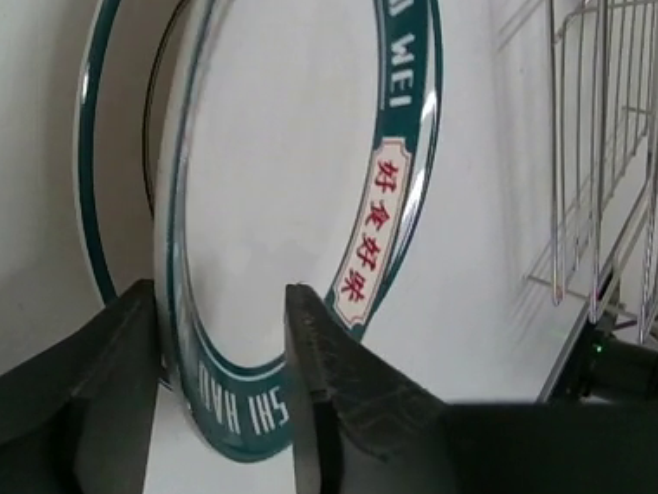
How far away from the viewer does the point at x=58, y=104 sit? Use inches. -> 6.2 in
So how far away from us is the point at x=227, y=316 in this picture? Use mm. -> 215 mm
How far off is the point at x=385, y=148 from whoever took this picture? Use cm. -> 26.5 cm
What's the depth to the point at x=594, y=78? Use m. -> 0.530 m
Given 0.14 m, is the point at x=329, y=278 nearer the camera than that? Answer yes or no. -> no
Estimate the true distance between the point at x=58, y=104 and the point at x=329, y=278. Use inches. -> 5.0 in
